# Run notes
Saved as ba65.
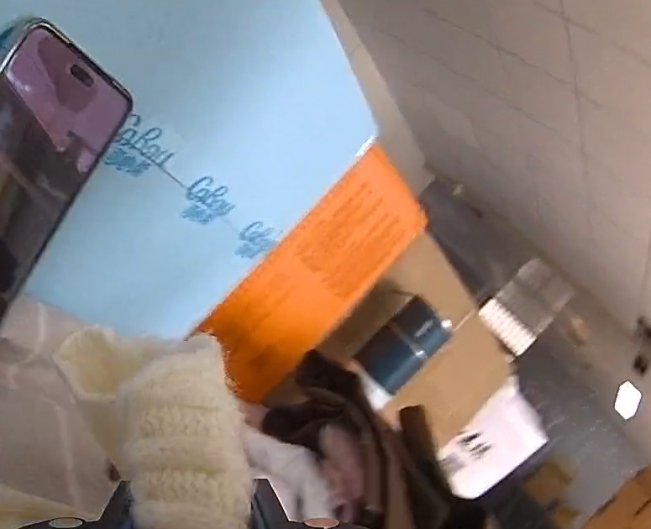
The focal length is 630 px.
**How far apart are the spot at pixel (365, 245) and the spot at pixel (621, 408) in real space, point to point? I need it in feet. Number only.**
21.4

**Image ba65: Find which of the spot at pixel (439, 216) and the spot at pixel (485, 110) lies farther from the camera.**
spot at pixel (439, 216)

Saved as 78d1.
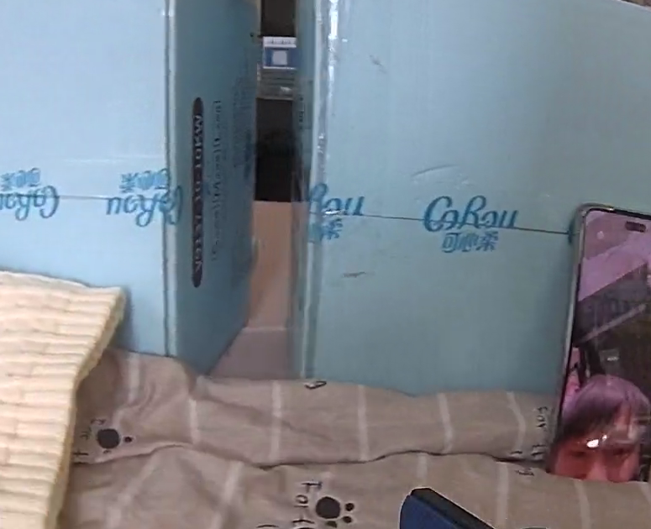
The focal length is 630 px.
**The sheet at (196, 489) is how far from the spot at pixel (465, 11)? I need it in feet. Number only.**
0.9

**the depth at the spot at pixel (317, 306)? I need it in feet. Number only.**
1.1

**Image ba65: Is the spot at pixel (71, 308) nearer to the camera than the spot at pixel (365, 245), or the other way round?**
spot at pixel (71, 308)

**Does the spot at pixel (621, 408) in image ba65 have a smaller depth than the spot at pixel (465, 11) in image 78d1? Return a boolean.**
false

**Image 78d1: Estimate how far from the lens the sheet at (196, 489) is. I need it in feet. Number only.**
0.9

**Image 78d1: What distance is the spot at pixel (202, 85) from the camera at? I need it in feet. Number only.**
1.2

